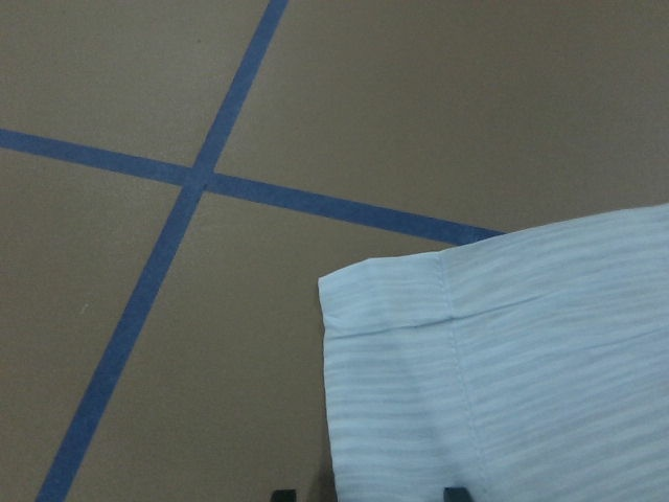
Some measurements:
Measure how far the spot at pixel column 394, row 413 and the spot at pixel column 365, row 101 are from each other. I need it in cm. The 3D distance between the spot at pixel column 394, row 413 and the spot at pixel column 365, row 101 comes to 13.8 centimeters.
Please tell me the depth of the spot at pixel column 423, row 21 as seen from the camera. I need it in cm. Along the camera's viewing axis, the spot at pixel column 423, row 21 is 24.4 centimeters out.
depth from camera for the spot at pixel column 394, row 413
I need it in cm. In camera coordinates, the spot at pixel column 394, row 413 has a depth of 16.6 centimeters.
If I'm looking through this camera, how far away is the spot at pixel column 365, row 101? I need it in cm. The picture puts the spot at pixel column 365, row 101 at a depth of 22.5 centimeters.
